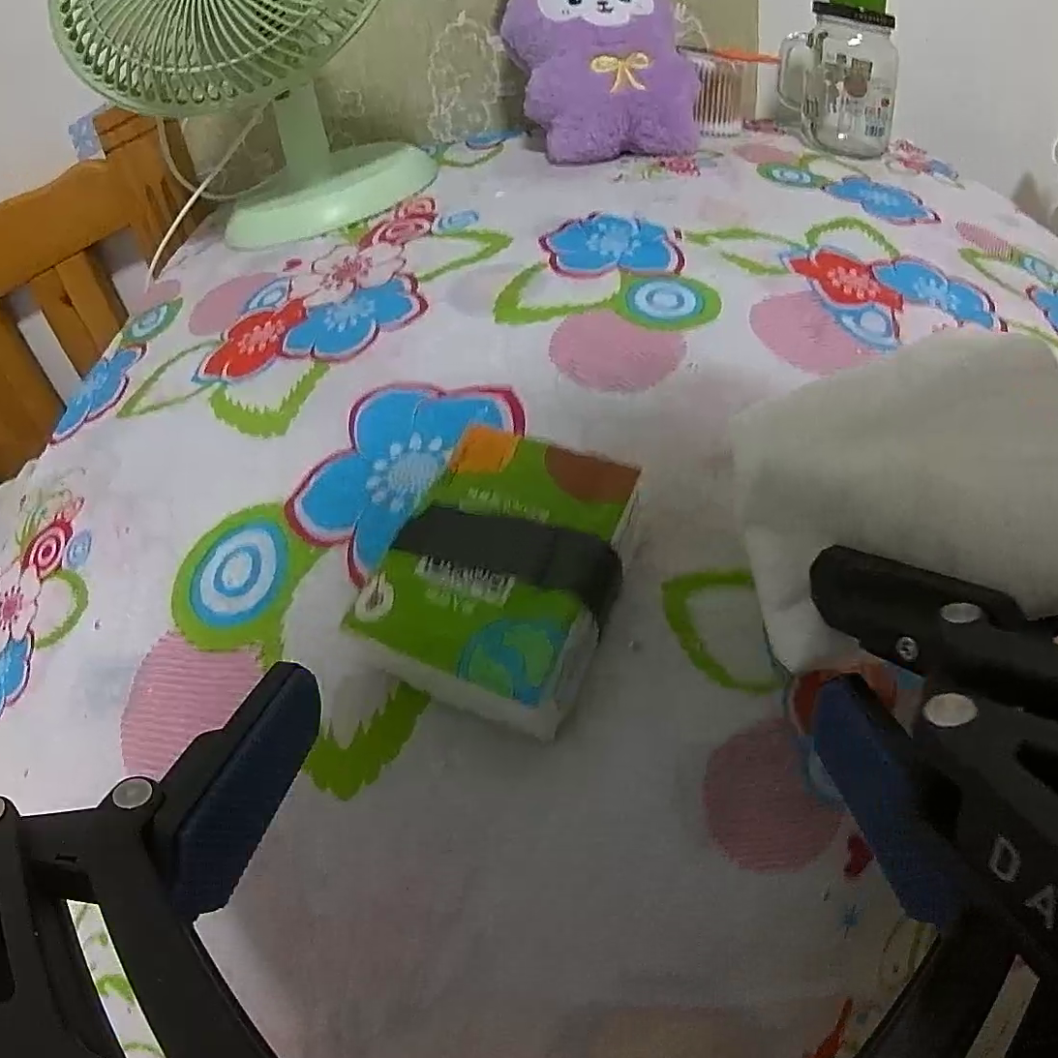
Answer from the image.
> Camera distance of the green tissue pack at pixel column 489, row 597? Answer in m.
0.132 m, roughly.
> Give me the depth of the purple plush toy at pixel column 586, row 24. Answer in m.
Maybe 0.336 m.
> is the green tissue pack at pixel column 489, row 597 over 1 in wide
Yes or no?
Yes
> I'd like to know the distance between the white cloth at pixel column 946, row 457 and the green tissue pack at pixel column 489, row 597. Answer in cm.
~10.0 cm
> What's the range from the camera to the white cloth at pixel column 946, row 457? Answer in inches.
I'd say 3.8 in.
